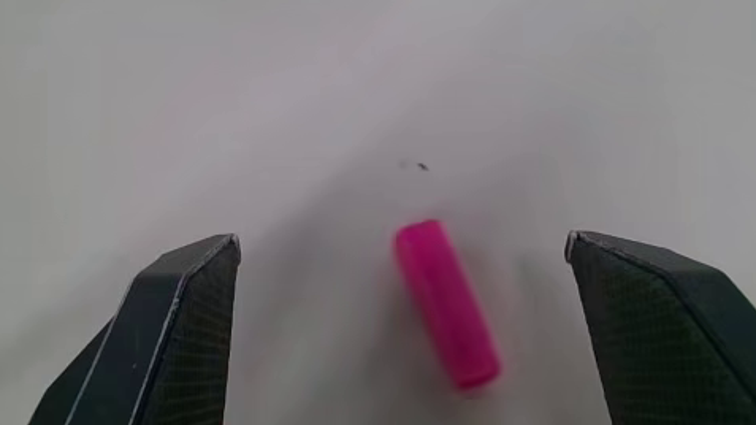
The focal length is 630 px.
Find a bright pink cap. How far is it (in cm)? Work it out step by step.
Location: (427, 260)
Edges: (412, 226), (482, 383)
Apparent size = √((482 − 412)² + (383 − 226)²) = 172 px
Real size ≈ 3.1 cm
Depth = focal length × real size ÷ apparent size = 630 × 3.1 ÷ 172 = 11.4 cm
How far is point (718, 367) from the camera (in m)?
0.063
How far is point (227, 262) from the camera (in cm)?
9.1
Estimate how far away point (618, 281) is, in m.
0.084
